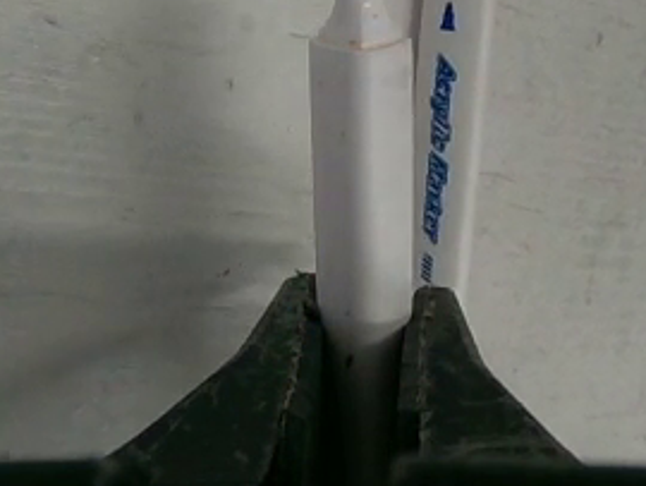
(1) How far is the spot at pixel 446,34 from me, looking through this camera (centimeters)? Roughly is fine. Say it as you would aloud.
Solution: sixteen centimetres
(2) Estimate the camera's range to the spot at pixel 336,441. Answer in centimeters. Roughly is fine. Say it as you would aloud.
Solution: eleven centimetres
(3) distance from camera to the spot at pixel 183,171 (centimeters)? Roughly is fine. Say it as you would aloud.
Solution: fifteen centimetres
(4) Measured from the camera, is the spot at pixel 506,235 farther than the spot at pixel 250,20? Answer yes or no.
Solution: yes
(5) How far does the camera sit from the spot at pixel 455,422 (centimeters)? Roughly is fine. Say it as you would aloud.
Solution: nine centimetres
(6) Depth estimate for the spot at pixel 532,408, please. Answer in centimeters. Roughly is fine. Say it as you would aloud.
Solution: twenty-one centimetres
